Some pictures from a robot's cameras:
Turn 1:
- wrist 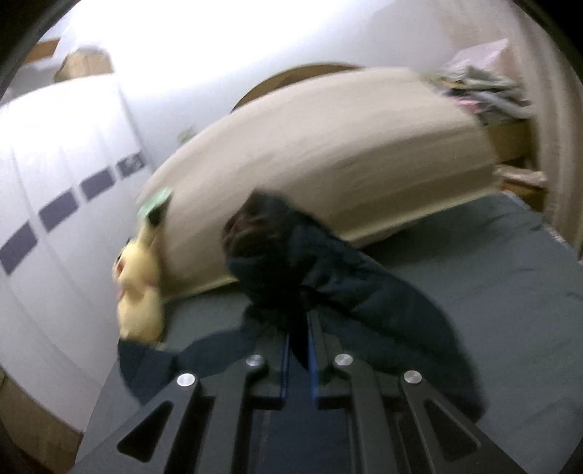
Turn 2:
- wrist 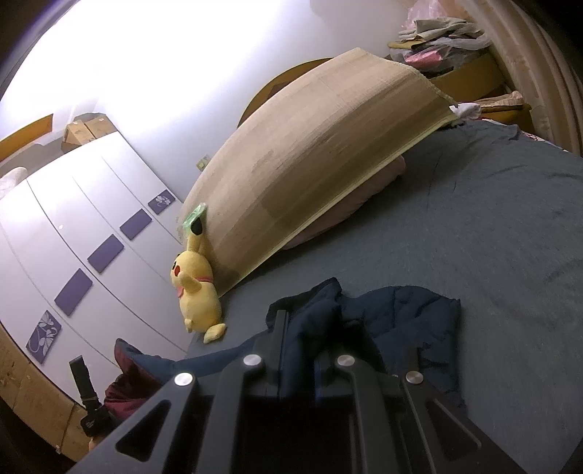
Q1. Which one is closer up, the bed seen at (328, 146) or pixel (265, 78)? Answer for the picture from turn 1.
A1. bed seen at (328, 146)

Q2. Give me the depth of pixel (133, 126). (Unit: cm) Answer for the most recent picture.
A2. 158.6

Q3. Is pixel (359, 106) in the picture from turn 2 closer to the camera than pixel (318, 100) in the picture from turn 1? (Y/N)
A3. Y.

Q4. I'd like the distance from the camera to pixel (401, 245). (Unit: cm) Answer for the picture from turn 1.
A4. 58.5

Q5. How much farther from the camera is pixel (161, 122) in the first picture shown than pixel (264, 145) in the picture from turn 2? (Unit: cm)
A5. 76.5

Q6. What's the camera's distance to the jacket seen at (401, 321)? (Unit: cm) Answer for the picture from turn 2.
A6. 27.9

